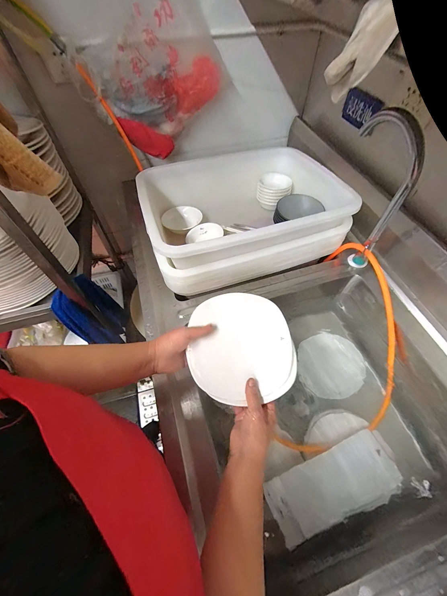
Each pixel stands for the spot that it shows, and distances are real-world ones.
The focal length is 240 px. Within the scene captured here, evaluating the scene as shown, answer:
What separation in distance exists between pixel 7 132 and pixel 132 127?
0.449 meters

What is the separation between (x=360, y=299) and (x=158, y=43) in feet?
2.791

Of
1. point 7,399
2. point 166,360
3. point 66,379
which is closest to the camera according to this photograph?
point 7,399

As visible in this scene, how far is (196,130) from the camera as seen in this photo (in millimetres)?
831

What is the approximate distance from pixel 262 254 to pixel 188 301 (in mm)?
222

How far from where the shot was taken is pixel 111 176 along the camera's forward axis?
906 millimetres

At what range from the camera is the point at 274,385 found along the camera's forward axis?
42.9 cm

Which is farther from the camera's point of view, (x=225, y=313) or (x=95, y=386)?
(x=225, y=313)

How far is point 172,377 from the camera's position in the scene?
0.507 m

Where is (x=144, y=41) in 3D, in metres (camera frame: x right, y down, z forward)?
(-0.206, -0.671, 0.625)

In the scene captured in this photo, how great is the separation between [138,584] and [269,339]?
348 mm

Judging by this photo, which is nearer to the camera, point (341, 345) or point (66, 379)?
point (66, 379)

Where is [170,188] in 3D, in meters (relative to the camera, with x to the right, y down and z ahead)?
(-0.163, -0.336, 0.729)

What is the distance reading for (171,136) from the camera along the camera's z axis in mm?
798

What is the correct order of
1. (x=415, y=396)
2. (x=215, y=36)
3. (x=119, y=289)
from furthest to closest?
1. (x=119, y=289)
2. (x=215, y=36)
3. (x=415, y=396)

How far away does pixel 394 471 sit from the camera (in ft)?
1.734

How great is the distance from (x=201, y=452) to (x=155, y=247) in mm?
423

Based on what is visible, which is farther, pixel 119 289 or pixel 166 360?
pixel 119 289

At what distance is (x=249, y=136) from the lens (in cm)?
91.1

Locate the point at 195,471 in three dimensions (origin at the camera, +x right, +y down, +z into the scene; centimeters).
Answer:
(-5.2, 31.9, 43.8)

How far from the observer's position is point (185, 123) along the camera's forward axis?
79.1 cm

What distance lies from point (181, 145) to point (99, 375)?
32.09 inches

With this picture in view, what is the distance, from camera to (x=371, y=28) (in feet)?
0.874
